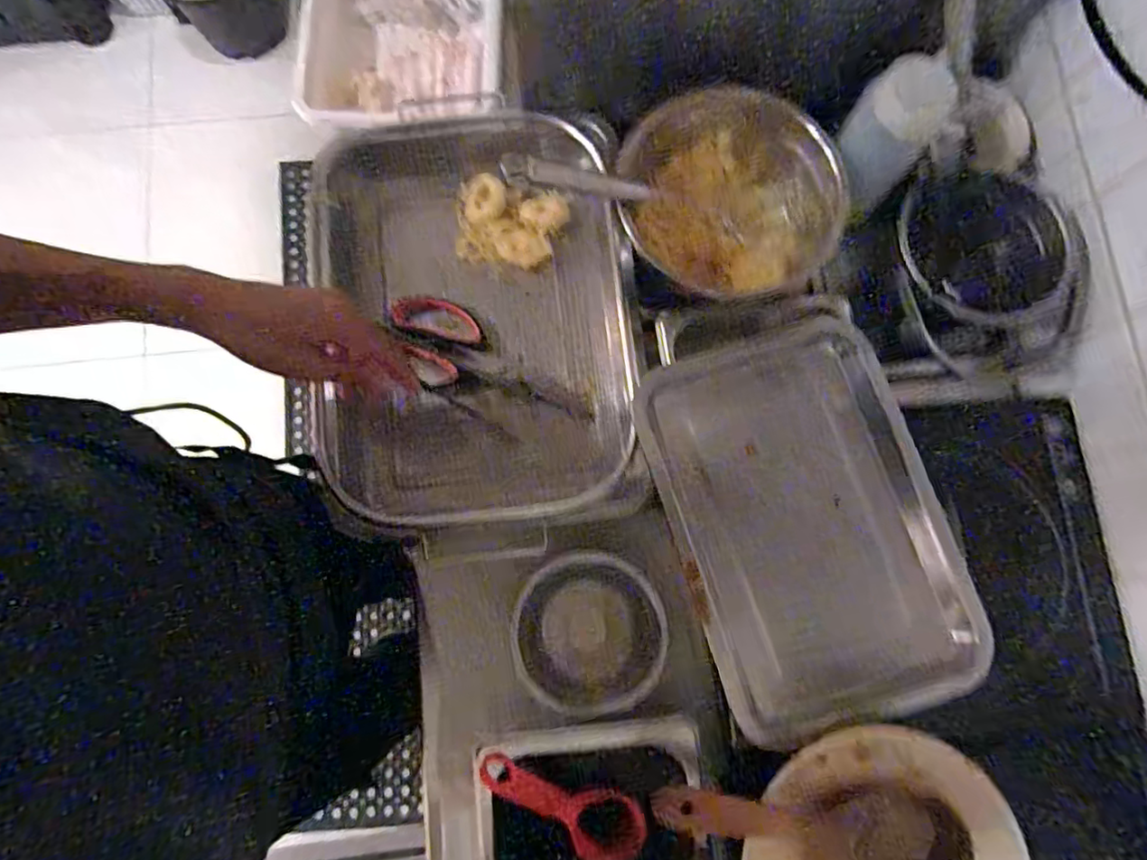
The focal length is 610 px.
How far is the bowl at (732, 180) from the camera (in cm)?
57.5
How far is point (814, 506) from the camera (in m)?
0.484
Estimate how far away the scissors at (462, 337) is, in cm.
59.6
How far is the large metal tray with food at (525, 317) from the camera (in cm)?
58.3
